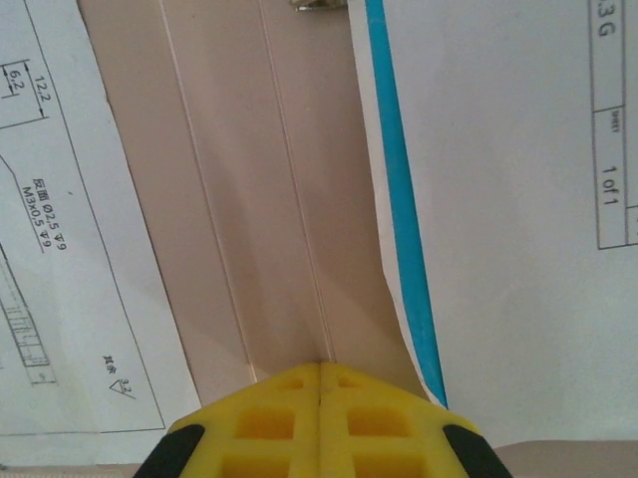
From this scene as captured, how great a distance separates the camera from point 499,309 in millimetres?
81

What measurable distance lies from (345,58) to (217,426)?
0.07 m

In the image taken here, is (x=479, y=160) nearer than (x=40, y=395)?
Yes

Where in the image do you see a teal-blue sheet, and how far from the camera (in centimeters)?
(399, 199), 7.9 centimeters

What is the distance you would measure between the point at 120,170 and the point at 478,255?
8.0cm

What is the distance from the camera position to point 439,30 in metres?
0.07

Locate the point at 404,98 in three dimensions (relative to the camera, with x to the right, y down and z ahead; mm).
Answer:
(15, -26, 73)

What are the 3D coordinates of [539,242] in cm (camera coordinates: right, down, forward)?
(4.3, 0.1, 7.6)

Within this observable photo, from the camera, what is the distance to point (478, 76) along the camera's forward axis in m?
0.07

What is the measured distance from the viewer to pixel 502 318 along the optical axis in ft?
0.27

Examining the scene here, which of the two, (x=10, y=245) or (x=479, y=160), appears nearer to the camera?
(x=479, y=160)

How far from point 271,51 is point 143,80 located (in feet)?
0.09

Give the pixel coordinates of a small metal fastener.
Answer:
(317, 5)

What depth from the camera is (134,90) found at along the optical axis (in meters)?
0.08

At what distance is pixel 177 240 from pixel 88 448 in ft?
0.24

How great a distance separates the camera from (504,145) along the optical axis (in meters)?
0.07

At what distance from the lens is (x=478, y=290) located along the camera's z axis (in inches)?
3.19

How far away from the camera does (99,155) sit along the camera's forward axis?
8.7 centimetres
